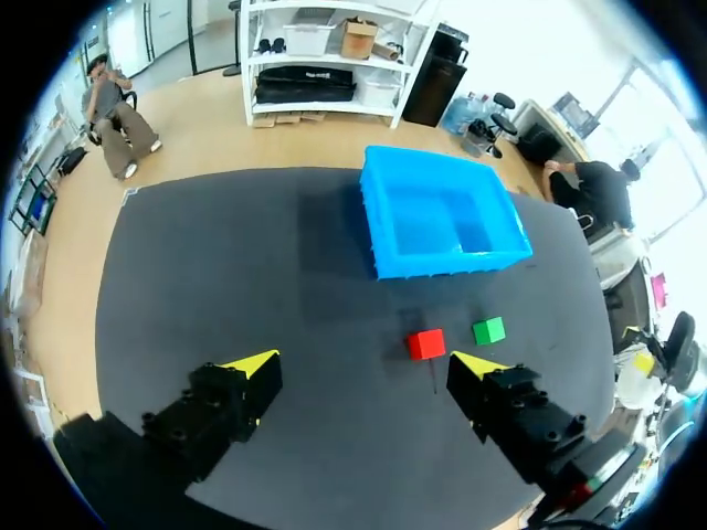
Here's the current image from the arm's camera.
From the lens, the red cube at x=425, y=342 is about 23.4 cm away.
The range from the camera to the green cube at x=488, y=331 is 25.7 cm.
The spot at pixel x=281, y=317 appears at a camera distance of 23.8 cm.
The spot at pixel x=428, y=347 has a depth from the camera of 23.3 cm.
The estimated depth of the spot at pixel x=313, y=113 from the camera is 140.3 cm.
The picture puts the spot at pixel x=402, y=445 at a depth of 21.0 cm.
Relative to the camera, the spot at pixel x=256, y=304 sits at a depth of 23.6 cm.
